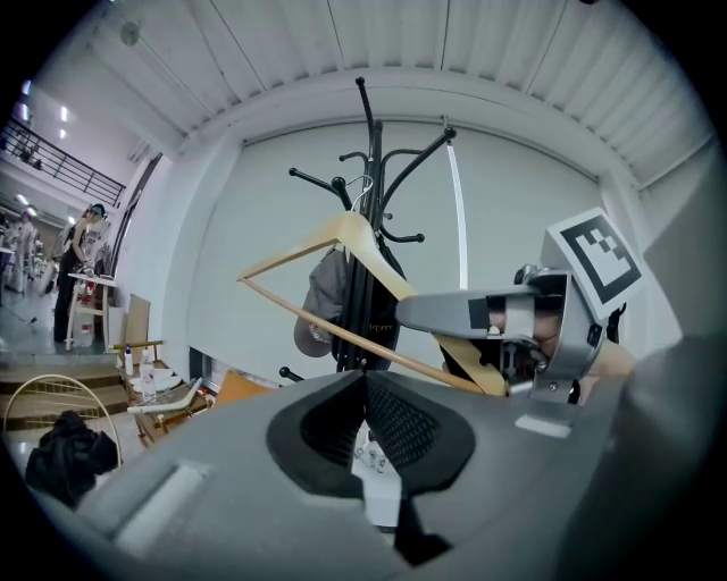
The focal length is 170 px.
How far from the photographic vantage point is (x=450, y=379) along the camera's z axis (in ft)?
0.42

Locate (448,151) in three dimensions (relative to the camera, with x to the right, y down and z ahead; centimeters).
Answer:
(54.2, -88.9, 86.9)

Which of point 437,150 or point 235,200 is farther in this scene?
point 235,200

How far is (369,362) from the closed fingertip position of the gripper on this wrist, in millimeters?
208

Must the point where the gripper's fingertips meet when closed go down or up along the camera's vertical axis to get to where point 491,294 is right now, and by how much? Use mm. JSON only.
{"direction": "up", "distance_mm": 50}

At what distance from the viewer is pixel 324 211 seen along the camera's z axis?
35.34 inches

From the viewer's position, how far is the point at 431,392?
0.227 feet

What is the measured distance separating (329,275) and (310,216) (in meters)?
0.70

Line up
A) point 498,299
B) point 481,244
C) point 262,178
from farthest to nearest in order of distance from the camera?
point 262,178, point 481,244, point 498,299

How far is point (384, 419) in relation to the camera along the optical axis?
8.1 cm

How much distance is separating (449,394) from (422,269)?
760 millimetres

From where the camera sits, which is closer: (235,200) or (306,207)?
(306,207)

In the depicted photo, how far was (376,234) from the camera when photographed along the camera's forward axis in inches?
12.89

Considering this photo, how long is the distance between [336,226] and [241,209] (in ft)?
4.09

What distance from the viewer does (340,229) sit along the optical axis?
21.4 cm

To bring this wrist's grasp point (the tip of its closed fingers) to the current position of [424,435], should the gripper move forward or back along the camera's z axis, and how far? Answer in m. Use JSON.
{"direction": "back", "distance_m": 0.057}

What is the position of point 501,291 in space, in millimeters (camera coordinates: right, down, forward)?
(89, 2, 94)

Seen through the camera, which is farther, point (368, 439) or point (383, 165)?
point (368, 439)

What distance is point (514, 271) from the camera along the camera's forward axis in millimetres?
716

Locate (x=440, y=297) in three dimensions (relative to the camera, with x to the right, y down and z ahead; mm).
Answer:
(55, 7, 118)

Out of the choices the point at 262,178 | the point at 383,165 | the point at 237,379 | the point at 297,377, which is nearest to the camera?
the point at 297,377

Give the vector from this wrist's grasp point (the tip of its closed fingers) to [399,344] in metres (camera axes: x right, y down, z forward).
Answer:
(0.147, 0.196, 0.622)

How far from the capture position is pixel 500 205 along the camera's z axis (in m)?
0.78

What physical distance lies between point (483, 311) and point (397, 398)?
0.07 meters

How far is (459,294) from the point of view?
10.8 cm

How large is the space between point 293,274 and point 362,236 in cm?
75.6

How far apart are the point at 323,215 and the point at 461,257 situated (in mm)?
758
